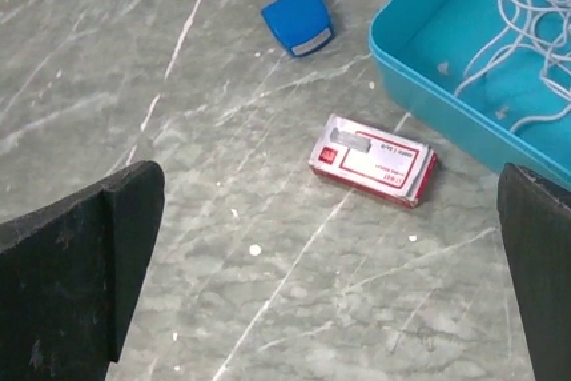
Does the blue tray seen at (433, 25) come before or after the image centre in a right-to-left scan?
before
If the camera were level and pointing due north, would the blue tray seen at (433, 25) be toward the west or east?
east
